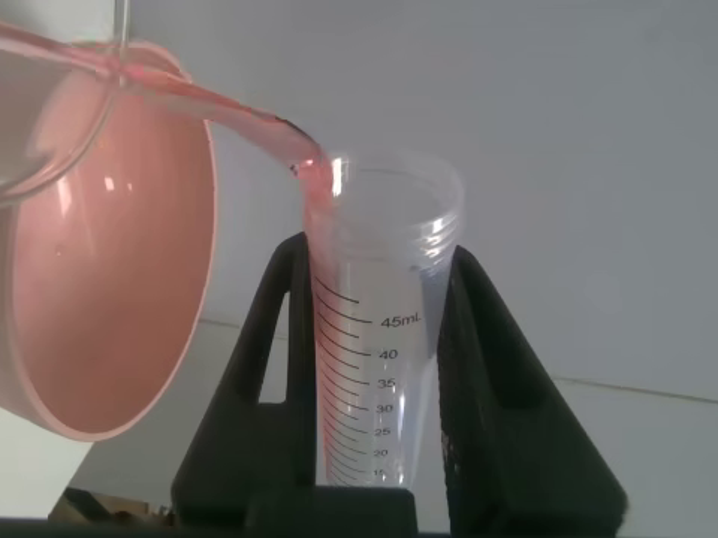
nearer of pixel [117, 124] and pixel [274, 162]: pixel [117, 124]
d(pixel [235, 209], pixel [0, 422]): 18.4 centimeters
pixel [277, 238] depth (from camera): 34.6 centimeters
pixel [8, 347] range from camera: 11.6 centimeters
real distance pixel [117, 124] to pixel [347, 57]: 12.8 centimeters
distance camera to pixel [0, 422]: 21.0 centimeters
